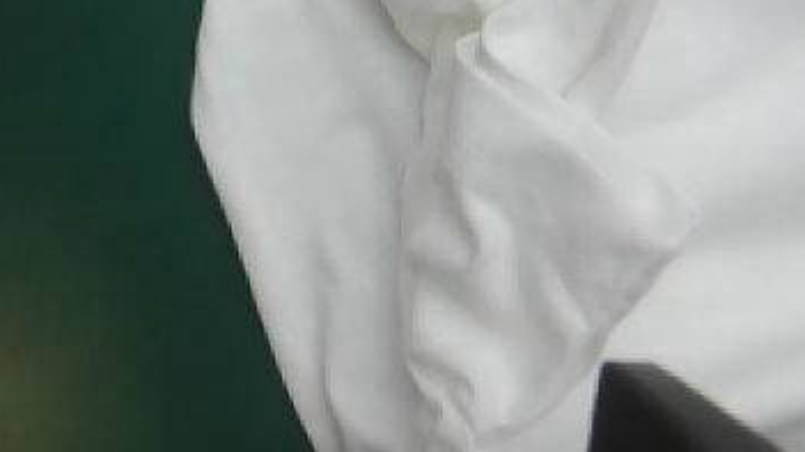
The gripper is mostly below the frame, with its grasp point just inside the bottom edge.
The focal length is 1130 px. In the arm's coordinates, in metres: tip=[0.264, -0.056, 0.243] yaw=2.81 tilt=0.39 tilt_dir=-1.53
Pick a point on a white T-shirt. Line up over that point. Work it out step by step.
White T-shirt: at (590, 37)
Where the gripper would land: (341, 265)
Error right in the image ≈ 0.062 m
Error up in the image ≈ 0.055 m
Image right, in the arm's axes = (cos(yaw), sin(yaw)) = (cos(2.81), sin(2.81)) = (-0.946, 0.326)
Image up, in the arm's axes = (-sin(yaw), cos(yaw)) = (-0.326, -0.946)
Move = error right × image right + error up × image up = 0.062 × (-0.946, 0.326) + 0.055 × (-0.326, -0.946) = (-0.077, -0.032) m
New position = tip + move = (0.264, -0.056) + (-0.077, -0.032) = (0.187, -0.088) m
Length of the move = √((-0.077)² + (-0.032)²) = 0.083 m
Lined up to begin with (within 0.02 m)? 0.083 ≥ 0.02, so no
